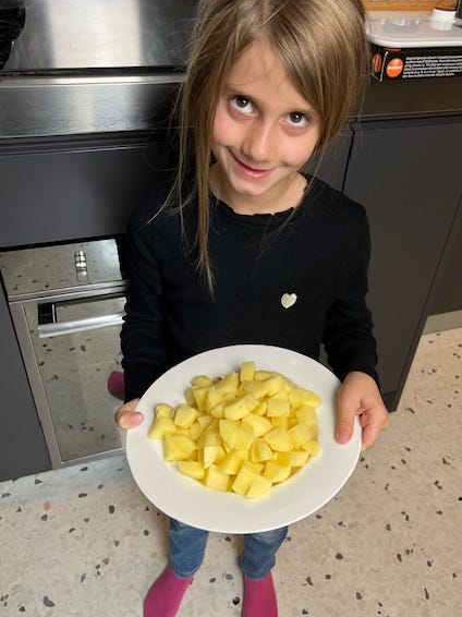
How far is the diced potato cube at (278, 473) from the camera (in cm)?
71.8
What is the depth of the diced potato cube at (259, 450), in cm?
73.8
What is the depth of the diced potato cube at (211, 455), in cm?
72.0
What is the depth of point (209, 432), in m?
0.743
